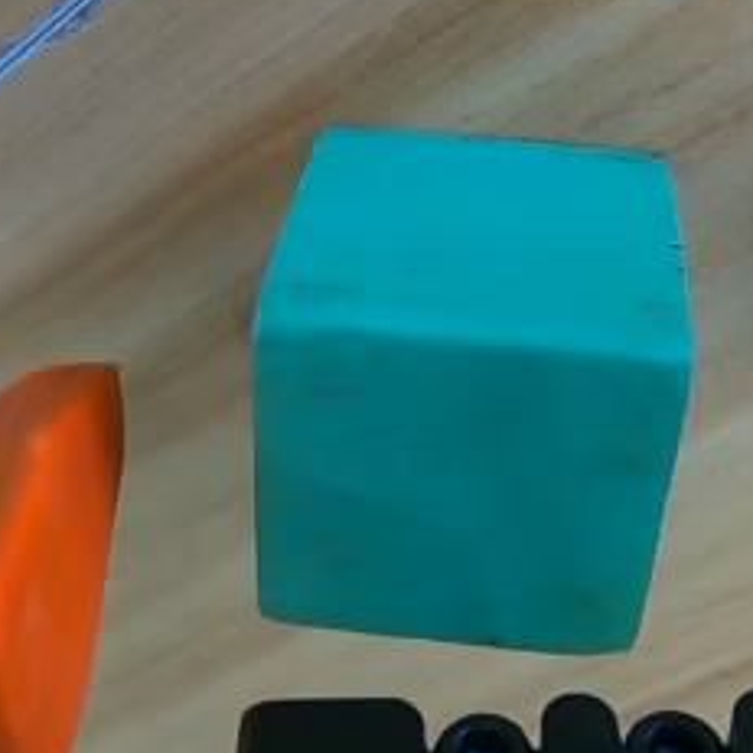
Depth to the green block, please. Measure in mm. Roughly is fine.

118

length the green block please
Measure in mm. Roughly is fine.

55

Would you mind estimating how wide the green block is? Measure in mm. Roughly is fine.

39

